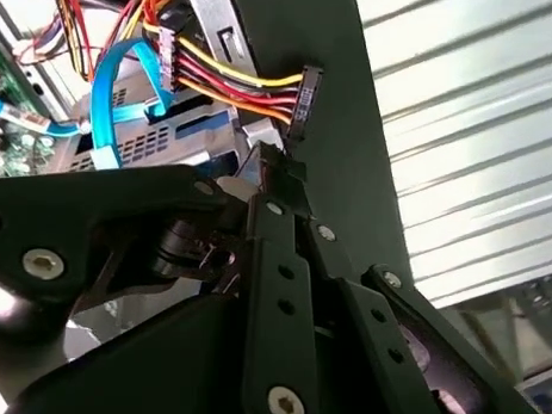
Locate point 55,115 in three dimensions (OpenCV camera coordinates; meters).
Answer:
(-0.155, -0.064, 0.318)

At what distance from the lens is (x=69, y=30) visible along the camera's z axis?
226mm

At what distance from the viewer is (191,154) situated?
20.4 centimetres

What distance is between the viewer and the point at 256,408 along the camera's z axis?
6.2cm

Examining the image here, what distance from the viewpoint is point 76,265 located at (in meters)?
0.07

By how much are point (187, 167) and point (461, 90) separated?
0.31 m

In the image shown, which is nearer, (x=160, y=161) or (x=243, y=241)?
(x=243, y=241)

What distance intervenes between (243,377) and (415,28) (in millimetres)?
327

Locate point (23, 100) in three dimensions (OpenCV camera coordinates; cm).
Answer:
(-16.9, -7.1, 30.1)

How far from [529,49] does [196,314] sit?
368mm

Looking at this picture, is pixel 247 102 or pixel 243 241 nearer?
pixel 243 241

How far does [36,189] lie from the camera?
82mm

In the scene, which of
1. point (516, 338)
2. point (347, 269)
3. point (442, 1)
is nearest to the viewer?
point (347, 269)

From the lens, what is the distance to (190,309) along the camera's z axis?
0.272 ft

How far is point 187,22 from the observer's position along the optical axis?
5.86 inches

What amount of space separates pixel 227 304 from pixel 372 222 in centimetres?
12.8

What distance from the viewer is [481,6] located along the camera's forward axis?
33.6 centimetres

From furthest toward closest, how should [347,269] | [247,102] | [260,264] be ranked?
[247,102] → [347,269] → [260,264]

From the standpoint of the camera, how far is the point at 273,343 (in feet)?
0.24

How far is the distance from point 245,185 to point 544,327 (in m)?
0.61

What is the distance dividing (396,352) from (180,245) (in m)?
0.05

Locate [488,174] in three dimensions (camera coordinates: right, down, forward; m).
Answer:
(0.184, -0.028, 0.428)

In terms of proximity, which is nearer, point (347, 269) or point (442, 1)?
point (347, 269)
